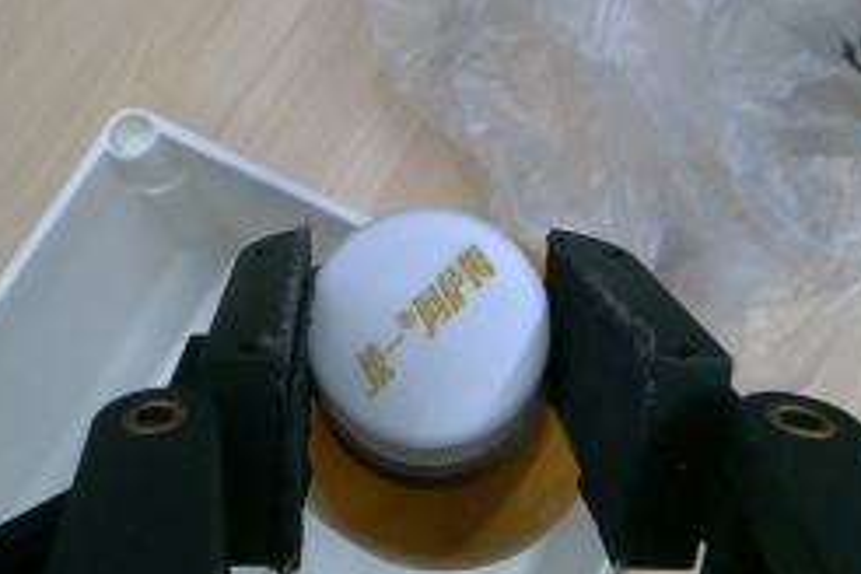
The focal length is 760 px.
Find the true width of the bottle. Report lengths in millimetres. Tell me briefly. About 25 mm.
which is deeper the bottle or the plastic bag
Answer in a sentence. It would be the plastic bag.
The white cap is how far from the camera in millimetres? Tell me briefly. Depth: 89 mm.
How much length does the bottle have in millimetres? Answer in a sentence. I'd guess 46 mm.
